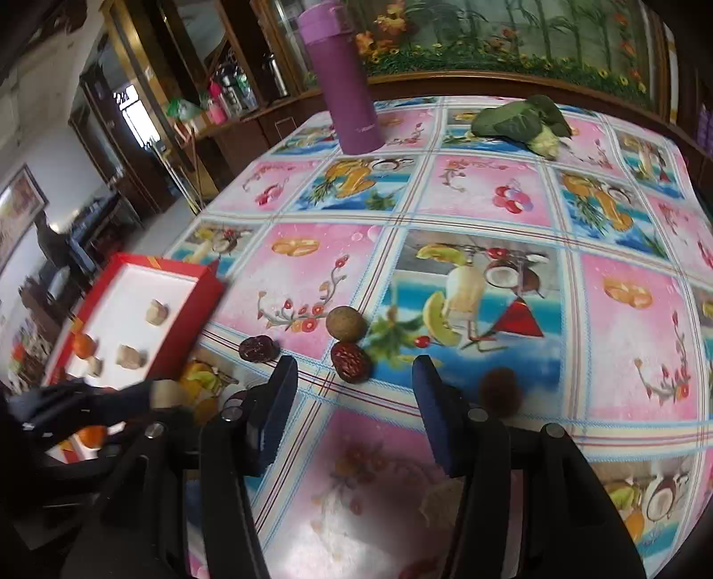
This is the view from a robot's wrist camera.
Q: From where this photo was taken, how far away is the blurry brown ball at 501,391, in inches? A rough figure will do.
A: 5 inches or so.
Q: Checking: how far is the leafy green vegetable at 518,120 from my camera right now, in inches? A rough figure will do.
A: Roughly 10 inches.
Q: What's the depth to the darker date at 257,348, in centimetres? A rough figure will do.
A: Approximately 17 centimetres.
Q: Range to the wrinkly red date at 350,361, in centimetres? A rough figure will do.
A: Looks like 15 centimetres.
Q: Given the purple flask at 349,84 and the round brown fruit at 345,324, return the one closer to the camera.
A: I'd say the round brown fruit.
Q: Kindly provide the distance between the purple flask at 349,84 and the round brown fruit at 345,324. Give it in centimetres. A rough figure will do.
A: About 30 centimetres apart.
